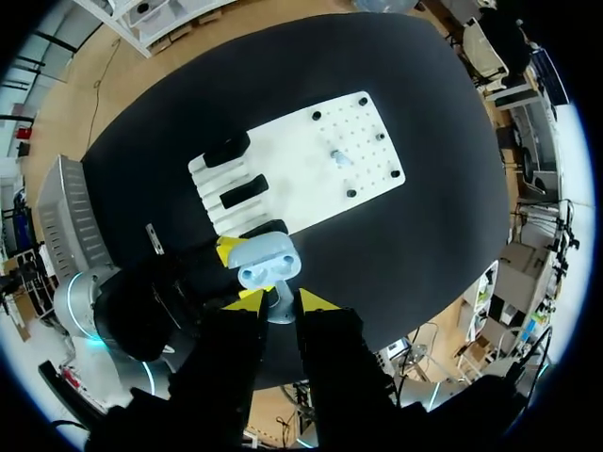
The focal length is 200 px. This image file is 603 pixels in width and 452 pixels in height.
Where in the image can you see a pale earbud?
(280, 309)

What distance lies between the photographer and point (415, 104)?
25.8 centimetres

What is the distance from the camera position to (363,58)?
0.243m

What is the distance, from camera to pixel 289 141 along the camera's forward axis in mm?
260

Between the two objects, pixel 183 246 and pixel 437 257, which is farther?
pixel 437 257

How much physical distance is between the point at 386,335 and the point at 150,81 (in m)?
0.688

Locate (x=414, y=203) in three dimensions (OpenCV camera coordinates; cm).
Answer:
(20.7, -2.7, 28.6)

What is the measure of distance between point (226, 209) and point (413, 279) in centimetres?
34.4

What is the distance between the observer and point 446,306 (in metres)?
0.323

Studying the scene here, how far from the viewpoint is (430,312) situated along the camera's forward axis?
0.323 metres

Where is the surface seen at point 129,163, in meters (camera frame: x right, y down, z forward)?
(-0.281, -0.099, 0.256)

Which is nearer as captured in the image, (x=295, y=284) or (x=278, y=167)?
(x=278, y=167)

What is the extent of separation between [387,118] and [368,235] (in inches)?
7.63

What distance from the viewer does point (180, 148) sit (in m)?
0.259

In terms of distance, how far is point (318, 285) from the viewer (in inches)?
11.84

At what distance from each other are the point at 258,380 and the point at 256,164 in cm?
44.4

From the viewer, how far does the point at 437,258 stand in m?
0.303
